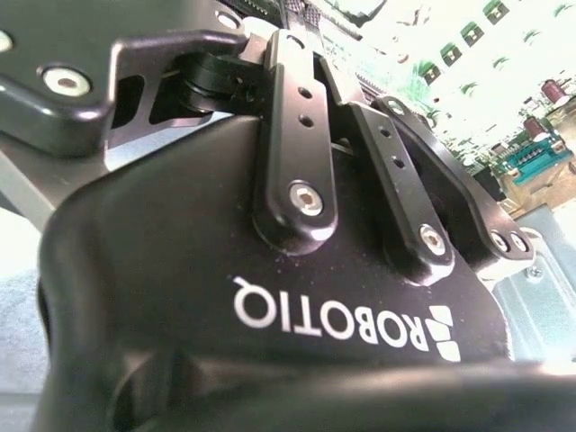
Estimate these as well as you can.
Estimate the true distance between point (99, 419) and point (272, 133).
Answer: 7 cm
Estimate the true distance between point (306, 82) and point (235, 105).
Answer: 3 cm
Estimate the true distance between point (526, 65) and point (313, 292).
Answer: 16 cm
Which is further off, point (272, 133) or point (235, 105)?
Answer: Point (235, 105)
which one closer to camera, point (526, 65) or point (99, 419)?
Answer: Point (99, 419)
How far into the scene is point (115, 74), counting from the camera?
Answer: 9 cm
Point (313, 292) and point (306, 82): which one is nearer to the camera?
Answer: Point (313, 292)
